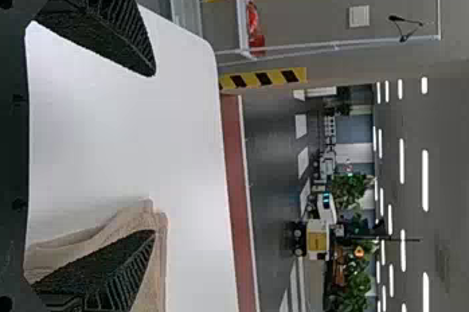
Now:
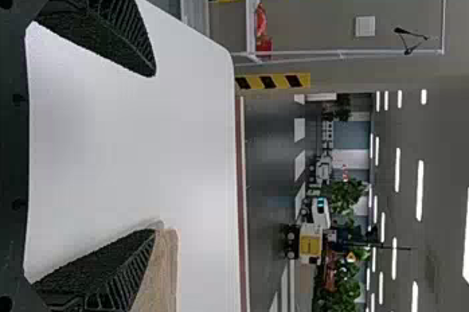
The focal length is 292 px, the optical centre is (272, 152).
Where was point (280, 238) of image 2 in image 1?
[286, 236]
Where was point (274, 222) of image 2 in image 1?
[280, 220]
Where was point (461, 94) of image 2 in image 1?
[462, 81]
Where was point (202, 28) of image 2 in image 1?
[194, 28]
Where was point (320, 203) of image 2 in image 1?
[325, 199]
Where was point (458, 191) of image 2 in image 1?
[464, 179]
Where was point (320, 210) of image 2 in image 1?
[326, 206]
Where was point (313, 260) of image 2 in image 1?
[321, 256]
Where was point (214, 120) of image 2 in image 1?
[195, 115]
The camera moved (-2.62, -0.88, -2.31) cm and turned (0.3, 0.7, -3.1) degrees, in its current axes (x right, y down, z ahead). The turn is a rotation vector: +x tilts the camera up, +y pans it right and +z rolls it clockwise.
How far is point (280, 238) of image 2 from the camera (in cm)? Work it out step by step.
In image 1: (286, 236)
Lens distortion: small
With the camera's turn undone = (286, 236) rotated by (-0.3, -0.7, 3.1) degrees = (278, 238)
Shift in x = 278 − 280 = -2 px, too small to triangulate
Estimated depth ≈ 522.9 cm
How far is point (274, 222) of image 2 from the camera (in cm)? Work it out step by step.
In image 1: (280, 220)
Lens distortion: small
With the camera's turn undone = (280, 220) rotated by (-0.3, -0.7, 3.1) degrees = (273, 222)
Shift in x = 273 − 274 = -1 px, too small to triangulate
Estimated depth ≈ 474.1 cm
